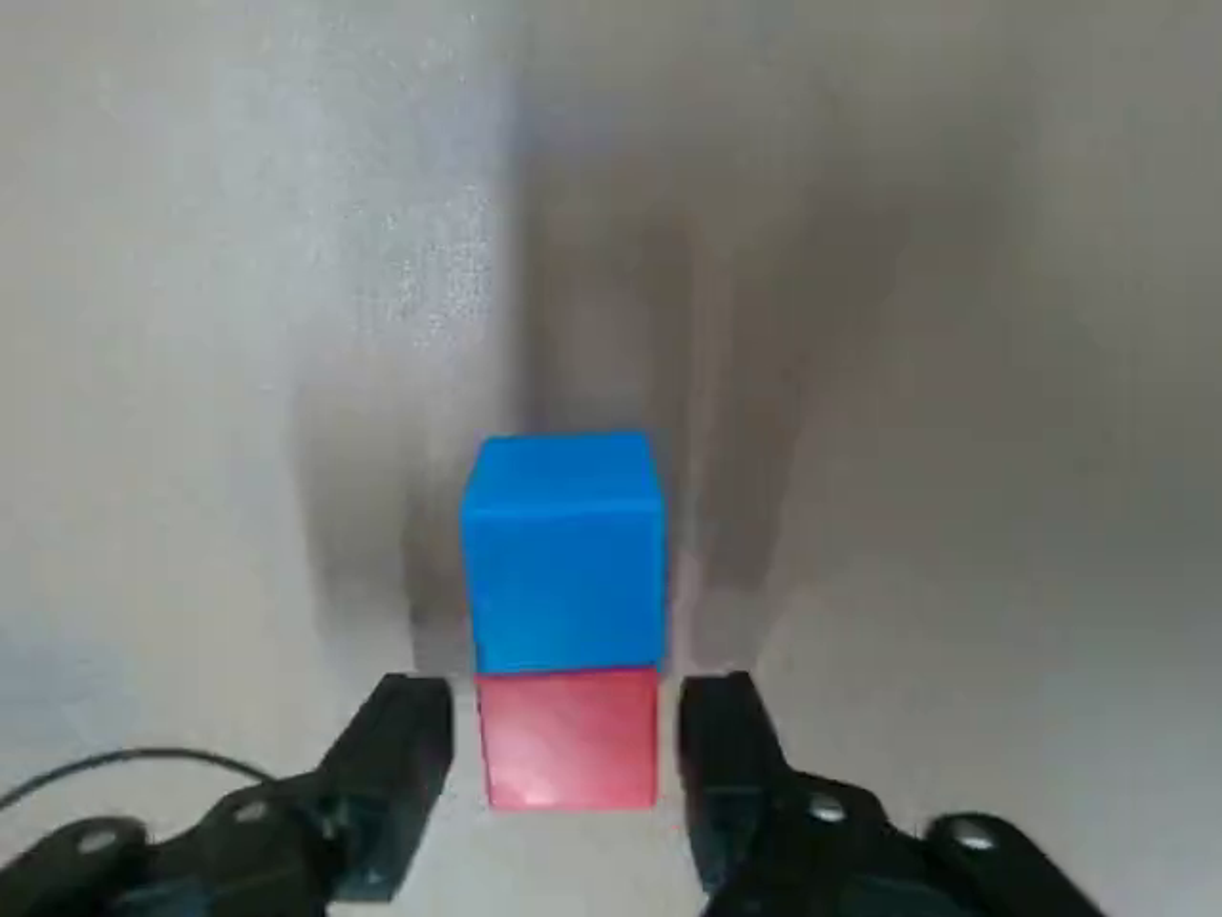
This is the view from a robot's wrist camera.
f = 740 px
**How much distance separates the camera from the blue magnetic block @ (564, 551) in millimetres? Just the number.**
123

**Does the red magnetic block @ (568, 736) measure wider than 20 millimeters across? (Y/N)**
Y.

